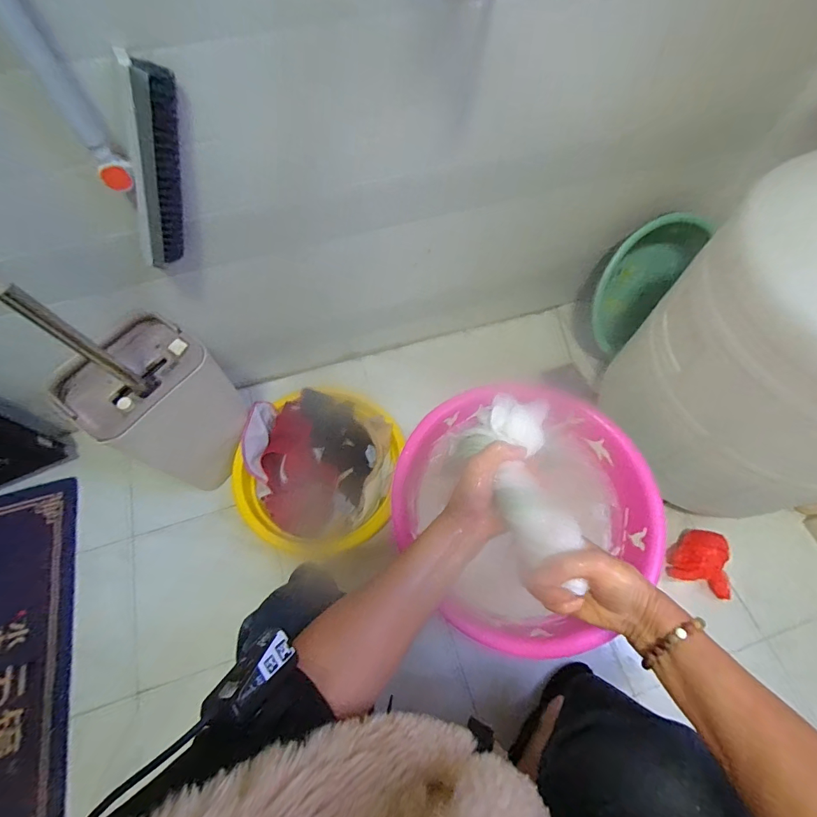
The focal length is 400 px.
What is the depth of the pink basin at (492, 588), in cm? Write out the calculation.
Edge pixels: (391, 522), (665, 522)
Physical span ~ 41.1 cm
Span in pixels = 665 - 391 = 274 px
Depth = focal length * physical span / span in pixels = 400 * 41.1 / 274 = 60.0 cm
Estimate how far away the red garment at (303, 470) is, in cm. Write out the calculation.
Edge pixels: (295, 403), (307, 538)
Physical span ~ 29.5 cm
Span in pixels = sqrt((307 - 295)**2 + (538 - 403)**2) = 136 px
Depth = focal length * physical span / span in pixels = 400 * 29.5 / 136 = 86.8 cm
